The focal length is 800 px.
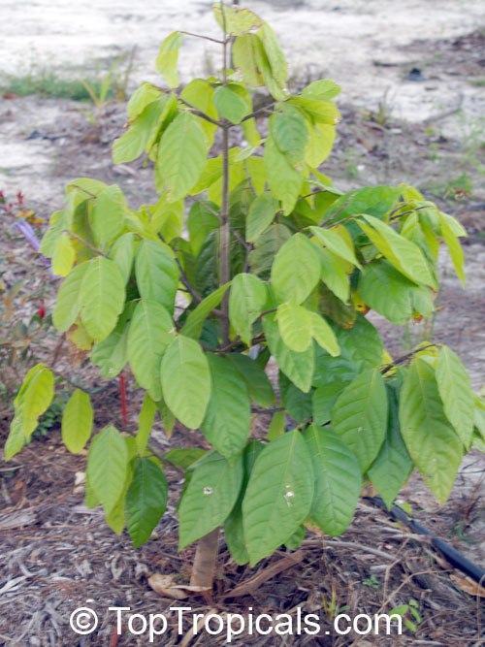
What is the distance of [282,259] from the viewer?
4.68 ft

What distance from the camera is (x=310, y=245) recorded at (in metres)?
1.43

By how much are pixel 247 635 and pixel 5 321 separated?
1.45 meters

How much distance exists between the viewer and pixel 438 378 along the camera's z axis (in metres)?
1.45

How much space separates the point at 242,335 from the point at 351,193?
409 millimetres

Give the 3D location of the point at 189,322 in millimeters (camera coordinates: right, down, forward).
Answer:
(-102, -2, 1544)

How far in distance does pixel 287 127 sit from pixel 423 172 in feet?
14.0

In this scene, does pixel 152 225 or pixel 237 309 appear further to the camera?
pixel 152 225

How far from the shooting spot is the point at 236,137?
19.1 feet

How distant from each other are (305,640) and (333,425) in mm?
697

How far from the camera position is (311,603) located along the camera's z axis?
80.8 inches

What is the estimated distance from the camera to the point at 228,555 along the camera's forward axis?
2238 mm

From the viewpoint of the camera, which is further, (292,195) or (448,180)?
(448,180)

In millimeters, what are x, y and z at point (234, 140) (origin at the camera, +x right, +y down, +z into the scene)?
(-60, -1332, 5797)

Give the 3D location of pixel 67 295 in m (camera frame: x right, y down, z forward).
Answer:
(-0.33, -0.05, 1.48)

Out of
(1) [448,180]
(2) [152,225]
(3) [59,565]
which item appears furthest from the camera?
(1) [448,180]

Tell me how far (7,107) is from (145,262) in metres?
5.93

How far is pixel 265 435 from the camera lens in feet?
9.24

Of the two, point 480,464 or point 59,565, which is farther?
point 480,464

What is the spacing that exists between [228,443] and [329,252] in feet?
1.36

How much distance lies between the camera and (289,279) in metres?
1.42

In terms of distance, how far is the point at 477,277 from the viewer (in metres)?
4.27

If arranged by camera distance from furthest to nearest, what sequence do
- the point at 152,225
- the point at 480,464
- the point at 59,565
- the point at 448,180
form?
the point at 448,180 → the point at 480,464 → the point at 59,565 → the point at 152,225
